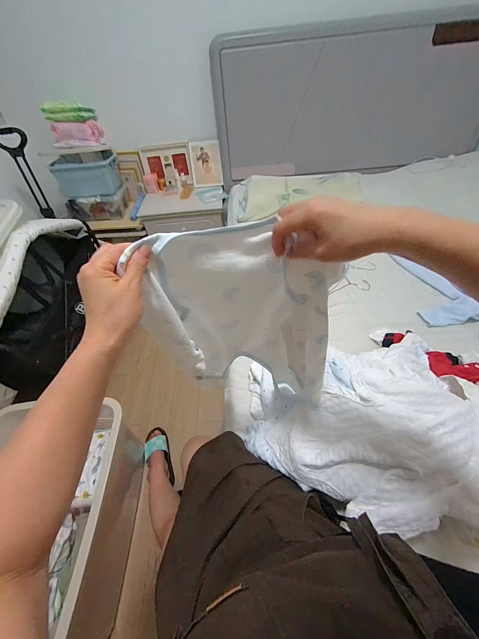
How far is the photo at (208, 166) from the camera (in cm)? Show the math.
Endpoints: (203, 141), (208, 186)
Actual size ≈ 29.0 cm
Size in the image = √((208 − 203)² + (186 − 141)²) = 45 px
Focal length ≈ 250 px
Distance = focal length × actual size / size in the image = 250 × 29.0 / 45 = 161.1 cm
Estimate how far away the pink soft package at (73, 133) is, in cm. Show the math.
Endpoints: (51, 131), (104, 131)
Actual size ≈ 29.8 cm
Size in the image = 104 − 51 = 53 px
Distance = focal length × actual size / size in the image = 250 × 29.8 / 53 = 140.6 cm
